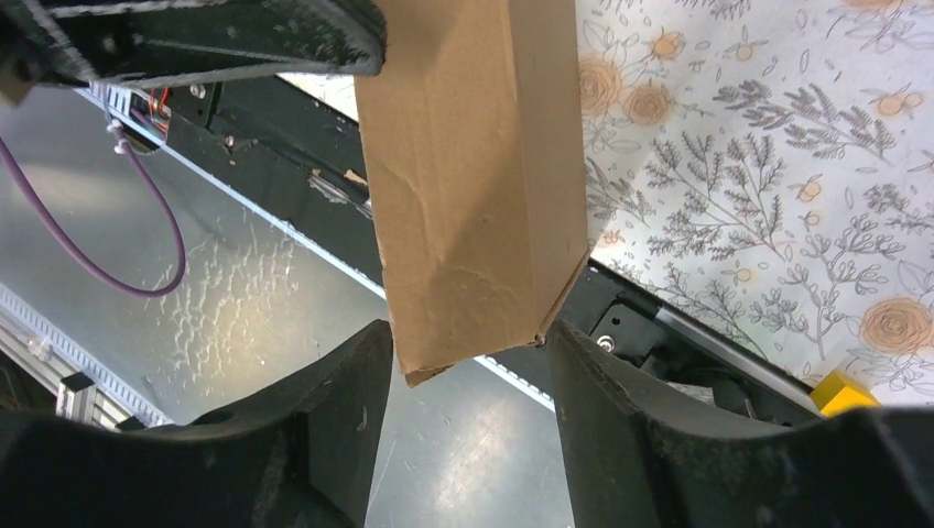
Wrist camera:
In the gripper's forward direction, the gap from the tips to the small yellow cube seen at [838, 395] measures 2 in.
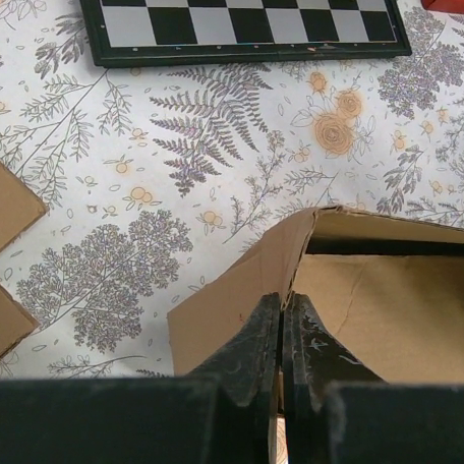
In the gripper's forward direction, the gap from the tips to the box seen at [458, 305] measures 1 in.
